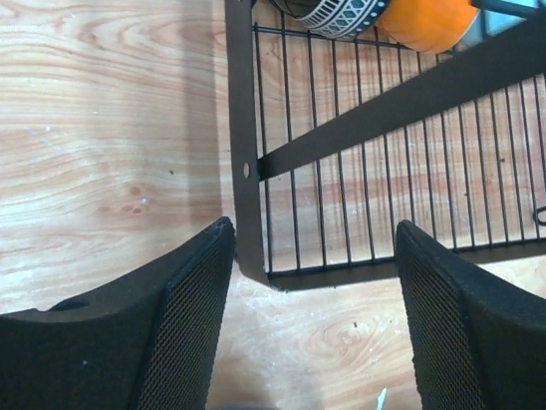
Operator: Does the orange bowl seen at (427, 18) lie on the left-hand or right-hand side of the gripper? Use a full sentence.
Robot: For alignment with the orange bowl seen at (427, 18), the direction of travel is right.
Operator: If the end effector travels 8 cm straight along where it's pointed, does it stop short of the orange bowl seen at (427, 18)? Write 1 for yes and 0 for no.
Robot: 1
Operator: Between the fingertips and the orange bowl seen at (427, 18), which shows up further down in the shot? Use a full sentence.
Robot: In the shot, the fingertips appear further down.
